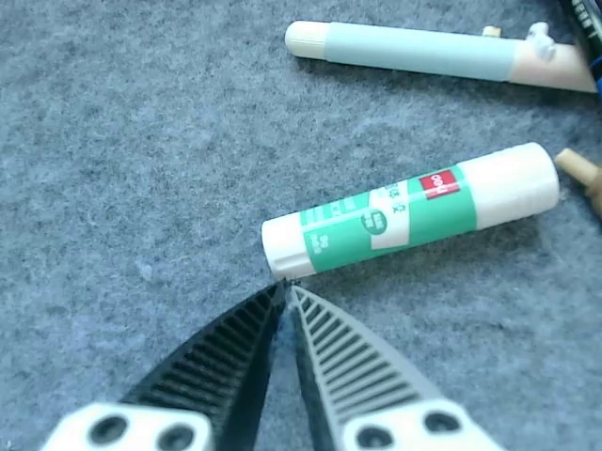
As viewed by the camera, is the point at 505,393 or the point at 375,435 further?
the point at 505,393

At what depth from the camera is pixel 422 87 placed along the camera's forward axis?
0.522 feet

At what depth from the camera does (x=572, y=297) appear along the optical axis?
14.1 centimetres

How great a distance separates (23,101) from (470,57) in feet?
0.601

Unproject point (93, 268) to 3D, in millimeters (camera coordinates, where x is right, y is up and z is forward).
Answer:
(-83, -18, 172)

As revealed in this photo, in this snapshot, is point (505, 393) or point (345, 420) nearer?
point (345, 420)

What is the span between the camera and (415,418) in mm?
77

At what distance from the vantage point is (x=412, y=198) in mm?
137

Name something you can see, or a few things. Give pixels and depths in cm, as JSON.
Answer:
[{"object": "glue stick", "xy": [414, 211], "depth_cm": 13.6}]

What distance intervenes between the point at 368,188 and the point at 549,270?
0.067m

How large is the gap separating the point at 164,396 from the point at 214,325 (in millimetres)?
28

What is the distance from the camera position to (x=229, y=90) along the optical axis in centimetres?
17.1

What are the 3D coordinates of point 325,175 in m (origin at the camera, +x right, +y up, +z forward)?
(0.010, 0.019, 0.161)

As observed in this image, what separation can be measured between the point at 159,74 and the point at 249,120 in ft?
0.147

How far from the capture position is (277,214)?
0.162 meters

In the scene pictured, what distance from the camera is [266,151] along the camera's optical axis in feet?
0.544

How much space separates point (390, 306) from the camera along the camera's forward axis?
15.0 cm
